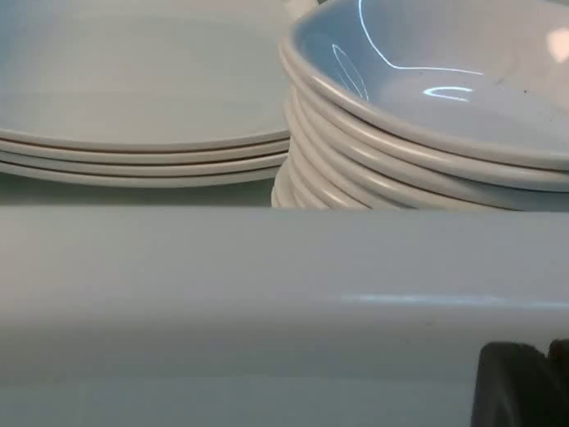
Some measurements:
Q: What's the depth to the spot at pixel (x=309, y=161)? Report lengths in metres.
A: 0.244 m
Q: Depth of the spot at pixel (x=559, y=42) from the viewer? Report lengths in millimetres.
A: 274 mm
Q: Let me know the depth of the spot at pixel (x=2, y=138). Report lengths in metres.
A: 0.358 m
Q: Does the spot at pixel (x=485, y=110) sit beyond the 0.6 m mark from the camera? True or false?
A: false
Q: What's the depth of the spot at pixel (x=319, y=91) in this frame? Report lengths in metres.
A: 0.226 m
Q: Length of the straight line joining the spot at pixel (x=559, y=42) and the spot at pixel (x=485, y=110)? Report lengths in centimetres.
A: 4.0 cm
